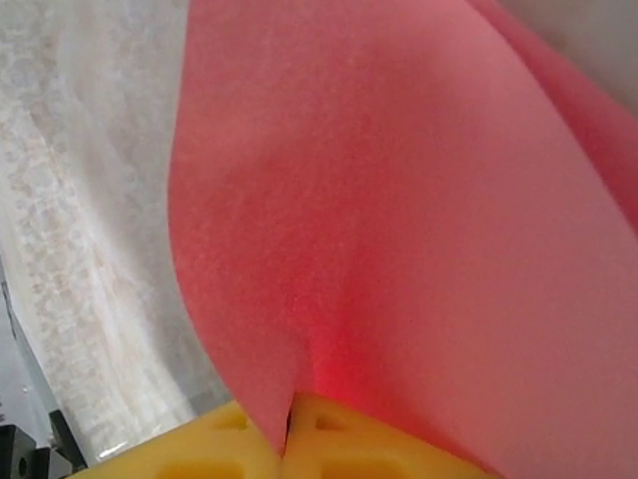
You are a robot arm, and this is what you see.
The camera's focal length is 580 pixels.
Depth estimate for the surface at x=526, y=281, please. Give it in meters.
Estimated at 0.063 meters.
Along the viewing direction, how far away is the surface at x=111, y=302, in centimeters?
26.6 centimeters from the camera.
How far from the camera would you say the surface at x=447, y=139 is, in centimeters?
It's 6.7 centimeters away.
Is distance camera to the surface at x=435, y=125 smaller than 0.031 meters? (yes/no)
No.
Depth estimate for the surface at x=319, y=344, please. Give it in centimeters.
Roughly 8.5 centimeters from the viewpoint.
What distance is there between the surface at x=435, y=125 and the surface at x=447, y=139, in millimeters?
That's roughly 2 millimeters.
